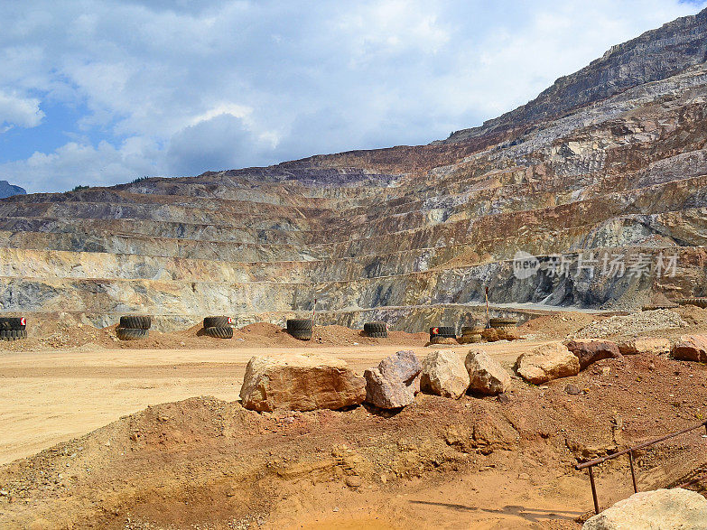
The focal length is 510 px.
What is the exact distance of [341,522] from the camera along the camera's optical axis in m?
6.21

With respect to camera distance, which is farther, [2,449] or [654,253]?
[654,253]

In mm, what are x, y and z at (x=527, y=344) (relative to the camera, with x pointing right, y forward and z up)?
(7265, 21442, -3315)

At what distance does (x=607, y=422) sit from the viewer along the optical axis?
8.10 m

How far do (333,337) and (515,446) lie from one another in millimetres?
21193

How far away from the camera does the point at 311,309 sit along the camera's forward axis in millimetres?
57049

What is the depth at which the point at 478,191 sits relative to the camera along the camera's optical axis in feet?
213

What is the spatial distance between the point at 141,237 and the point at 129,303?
2035cm

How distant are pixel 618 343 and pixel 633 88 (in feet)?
275

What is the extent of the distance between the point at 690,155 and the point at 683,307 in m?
34.8

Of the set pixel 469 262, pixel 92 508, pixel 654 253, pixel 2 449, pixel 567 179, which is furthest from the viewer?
pixel 567 179

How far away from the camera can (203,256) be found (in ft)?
212

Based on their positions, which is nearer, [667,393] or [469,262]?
[667,393]

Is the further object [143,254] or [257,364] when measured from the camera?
[143,254]

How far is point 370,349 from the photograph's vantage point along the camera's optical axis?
2378 centimetres

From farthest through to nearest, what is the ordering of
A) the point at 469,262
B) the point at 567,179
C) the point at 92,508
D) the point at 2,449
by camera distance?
the point at 567,179
the point at 469,262
the point at 2,449
the point at 92,508

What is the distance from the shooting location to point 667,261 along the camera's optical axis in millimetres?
31710

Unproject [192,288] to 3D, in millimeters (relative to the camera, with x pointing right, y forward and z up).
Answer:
(-16284, 51987, -2382)

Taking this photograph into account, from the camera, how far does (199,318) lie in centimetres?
4606

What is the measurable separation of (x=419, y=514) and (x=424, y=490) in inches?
26.0

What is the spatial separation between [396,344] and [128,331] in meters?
13.6

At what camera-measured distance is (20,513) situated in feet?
18.7

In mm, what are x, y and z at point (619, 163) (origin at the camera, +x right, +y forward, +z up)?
(30537, 58991, 11591)
